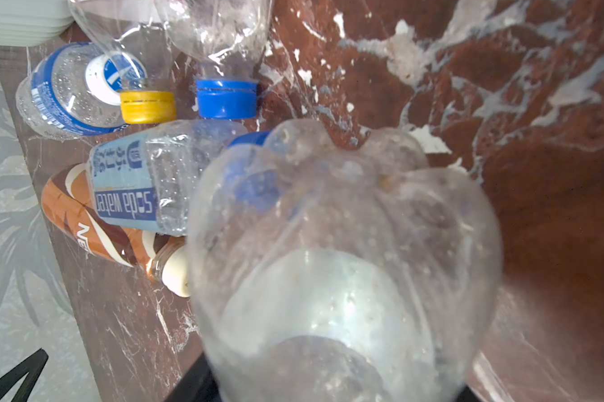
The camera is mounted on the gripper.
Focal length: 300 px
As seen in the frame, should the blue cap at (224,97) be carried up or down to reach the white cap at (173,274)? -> down
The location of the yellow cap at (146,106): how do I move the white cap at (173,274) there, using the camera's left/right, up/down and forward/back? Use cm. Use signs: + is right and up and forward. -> [-0.1, 10.1, -3.1]
